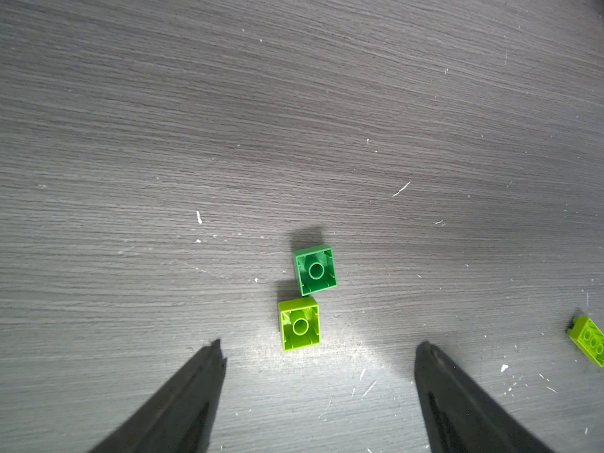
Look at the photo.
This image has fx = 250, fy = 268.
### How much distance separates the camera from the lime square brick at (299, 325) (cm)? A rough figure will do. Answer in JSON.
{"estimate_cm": 22}

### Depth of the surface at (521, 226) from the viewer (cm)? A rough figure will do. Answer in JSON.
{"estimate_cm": 28}

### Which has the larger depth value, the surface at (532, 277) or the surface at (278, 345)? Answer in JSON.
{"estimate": "surface at (532, 277)"}

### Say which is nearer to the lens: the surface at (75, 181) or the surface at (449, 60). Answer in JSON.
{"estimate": "surface at (75, 181)"}

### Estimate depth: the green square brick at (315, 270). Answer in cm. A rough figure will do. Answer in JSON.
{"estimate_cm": 22}

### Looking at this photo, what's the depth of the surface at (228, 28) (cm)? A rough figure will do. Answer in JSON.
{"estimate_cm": 20}

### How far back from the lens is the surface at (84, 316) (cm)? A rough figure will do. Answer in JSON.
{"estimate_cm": 20}

